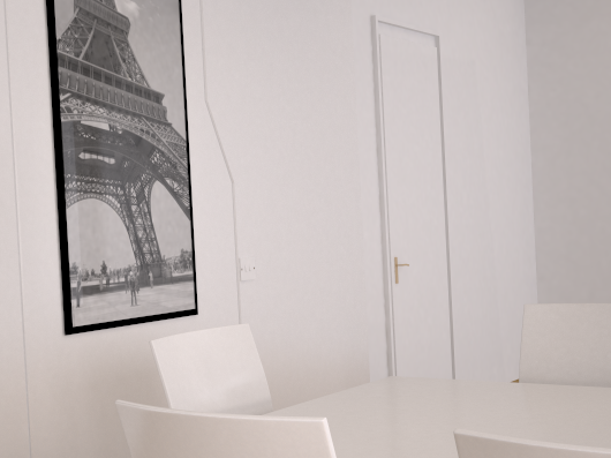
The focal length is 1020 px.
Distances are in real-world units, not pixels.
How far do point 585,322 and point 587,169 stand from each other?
4637 millimetres

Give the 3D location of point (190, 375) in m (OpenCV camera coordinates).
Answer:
(-0.34, 0.44, 3.02)

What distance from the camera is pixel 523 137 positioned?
8080mm

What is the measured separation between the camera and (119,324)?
3993 millimetres

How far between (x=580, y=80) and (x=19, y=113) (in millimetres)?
5384

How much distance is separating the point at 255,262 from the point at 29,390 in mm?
1475

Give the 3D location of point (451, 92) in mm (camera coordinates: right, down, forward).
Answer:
(974, -914, 7026)

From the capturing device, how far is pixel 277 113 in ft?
16.4

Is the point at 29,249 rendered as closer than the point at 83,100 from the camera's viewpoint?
Yes

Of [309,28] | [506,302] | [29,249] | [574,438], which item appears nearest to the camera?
[574,438]

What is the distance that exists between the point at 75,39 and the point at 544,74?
200 inches

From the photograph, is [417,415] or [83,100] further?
[83,100]

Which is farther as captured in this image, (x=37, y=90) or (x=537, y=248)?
(x=537, y=248)

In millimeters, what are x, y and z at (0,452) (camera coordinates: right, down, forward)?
(-1063, 782, 3477)

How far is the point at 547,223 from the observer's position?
8141mm

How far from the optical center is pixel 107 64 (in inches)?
157

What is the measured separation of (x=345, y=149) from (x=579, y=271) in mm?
3206

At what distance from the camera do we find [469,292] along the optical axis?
23.5 ft

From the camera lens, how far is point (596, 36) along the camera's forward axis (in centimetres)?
789

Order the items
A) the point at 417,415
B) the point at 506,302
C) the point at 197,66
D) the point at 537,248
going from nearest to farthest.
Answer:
1. the point at 417,415
2. the point at 197,66
3. the point at 506,302
4. the point at 537,248

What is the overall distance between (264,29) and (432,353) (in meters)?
2.62

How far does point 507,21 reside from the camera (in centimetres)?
790

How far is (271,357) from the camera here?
16.0 feet
